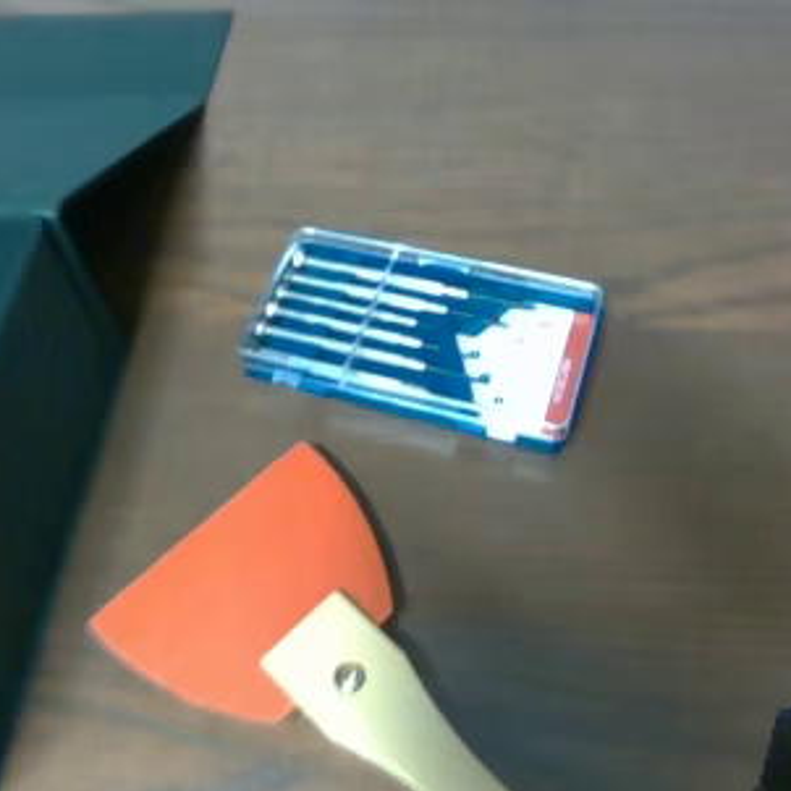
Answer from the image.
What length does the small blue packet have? Approximately 0.129 metres.
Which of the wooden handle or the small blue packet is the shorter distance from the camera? The wooden handle, it seems.
